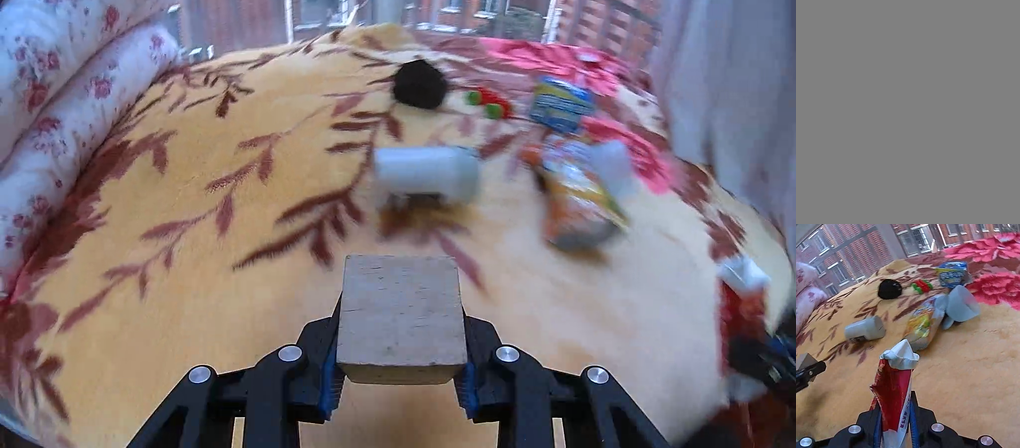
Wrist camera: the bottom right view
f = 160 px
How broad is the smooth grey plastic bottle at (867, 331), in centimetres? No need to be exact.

4 centimetres

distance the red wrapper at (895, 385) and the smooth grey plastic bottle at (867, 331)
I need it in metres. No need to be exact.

Just about 0.24 metres.

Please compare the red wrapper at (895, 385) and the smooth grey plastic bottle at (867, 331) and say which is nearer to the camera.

That would be the red wrapper.

